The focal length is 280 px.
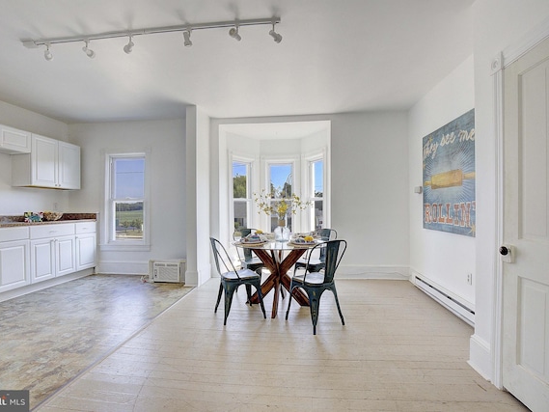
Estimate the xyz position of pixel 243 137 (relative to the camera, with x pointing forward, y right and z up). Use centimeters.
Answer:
(558, -62, 136)

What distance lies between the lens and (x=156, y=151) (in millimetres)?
4966

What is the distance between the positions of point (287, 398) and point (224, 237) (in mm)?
3607

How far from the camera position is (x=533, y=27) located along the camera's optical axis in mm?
1588

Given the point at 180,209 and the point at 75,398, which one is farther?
the point at 180,209

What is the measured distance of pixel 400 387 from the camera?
6.15 feet

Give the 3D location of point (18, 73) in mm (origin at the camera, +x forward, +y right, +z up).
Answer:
(3135, -2885, 1490)

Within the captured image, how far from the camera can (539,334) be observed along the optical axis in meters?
1.55

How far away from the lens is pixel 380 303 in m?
3.47

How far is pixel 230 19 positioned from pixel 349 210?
321 cm

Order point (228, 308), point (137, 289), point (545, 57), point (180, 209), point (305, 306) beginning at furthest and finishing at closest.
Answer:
point (180, 209), point (137, 289), point (305, 306), point (228, 308), point (545, 57)

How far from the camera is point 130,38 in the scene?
7.80 feet

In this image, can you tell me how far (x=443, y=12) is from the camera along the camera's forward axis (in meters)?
2.19

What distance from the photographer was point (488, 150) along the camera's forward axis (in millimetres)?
1910

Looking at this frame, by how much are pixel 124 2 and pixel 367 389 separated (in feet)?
10.5

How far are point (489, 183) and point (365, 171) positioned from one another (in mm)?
2703

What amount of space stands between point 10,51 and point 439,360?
15.4ft

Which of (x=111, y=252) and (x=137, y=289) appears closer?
(x=137, y=289)

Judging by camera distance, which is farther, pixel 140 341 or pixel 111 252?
pixel 111 252

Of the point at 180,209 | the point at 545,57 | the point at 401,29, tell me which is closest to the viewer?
the point at 545,57

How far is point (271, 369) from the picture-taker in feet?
6.84

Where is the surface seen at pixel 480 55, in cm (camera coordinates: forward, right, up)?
(203, 147, 108)

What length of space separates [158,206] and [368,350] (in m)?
4.03
